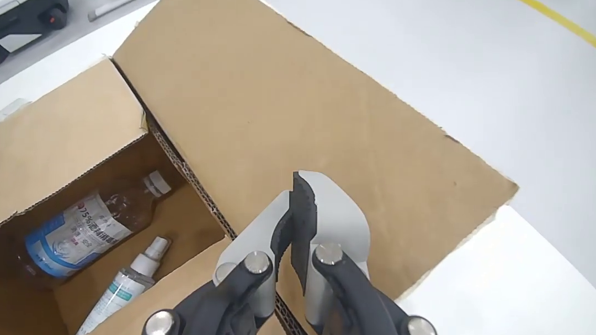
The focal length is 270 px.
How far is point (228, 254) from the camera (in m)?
0.092
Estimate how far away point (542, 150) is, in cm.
102.7
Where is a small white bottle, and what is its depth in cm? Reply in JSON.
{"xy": [131, 280], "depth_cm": 27.6}
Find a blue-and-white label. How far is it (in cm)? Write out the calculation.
Position in the image: (84, 232)
Endpoints: (37, 264), (110, 212)
Span in pixels = √((110 - 37)² + (264 - 212)²) = 90 px
Actual span ≈ 9.0 cm
Distance from the camera = focal length · actual span / span in pixels = 270 · 9.0 / 90 = 27.0 cm
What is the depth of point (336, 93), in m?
0.149
